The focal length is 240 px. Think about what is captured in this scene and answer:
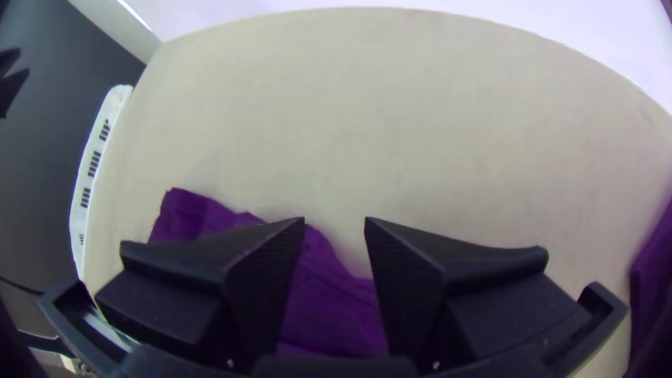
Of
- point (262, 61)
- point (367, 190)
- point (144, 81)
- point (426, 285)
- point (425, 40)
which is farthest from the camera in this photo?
point (144, 81)

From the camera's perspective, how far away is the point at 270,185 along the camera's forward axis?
0.19m

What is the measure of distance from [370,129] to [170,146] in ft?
0.83

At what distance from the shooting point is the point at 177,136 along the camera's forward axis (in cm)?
25.8

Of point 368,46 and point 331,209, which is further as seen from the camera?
point 368,46

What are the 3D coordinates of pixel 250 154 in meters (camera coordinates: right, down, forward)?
(-0.077, -0.006, 0.206)

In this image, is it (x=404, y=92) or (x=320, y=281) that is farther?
(x=404, y=92)

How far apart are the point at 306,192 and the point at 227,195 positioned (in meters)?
0.08

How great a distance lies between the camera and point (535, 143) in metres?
0.13

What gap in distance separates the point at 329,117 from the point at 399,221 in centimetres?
9.8

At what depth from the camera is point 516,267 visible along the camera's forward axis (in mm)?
37

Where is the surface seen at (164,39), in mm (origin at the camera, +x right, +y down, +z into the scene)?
(-660, -466, 660)

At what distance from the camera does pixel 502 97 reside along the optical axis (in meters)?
0.15

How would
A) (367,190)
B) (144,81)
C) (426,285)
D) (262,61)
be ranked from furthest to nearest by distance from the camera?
(144,81) > (262,61) > (367,190) > (426,285)

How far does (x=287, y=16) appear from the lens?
0.27 metres

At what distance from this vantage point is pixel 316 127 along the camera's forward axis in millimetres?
193

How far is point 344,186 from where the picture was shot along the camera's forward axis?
170 millimetres

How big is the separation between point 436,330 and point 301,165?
0.16 m

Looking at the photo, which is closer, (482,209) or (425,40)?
(482,209)

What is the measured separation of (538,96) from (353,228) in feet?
0.60

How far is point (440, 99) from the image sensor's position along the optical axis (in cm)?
16.8

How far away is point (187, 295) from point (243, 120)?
0.686 ft

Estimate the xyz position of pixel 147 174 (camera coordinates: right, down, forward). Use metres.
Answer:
(-0.268, 0.020, 0.262)
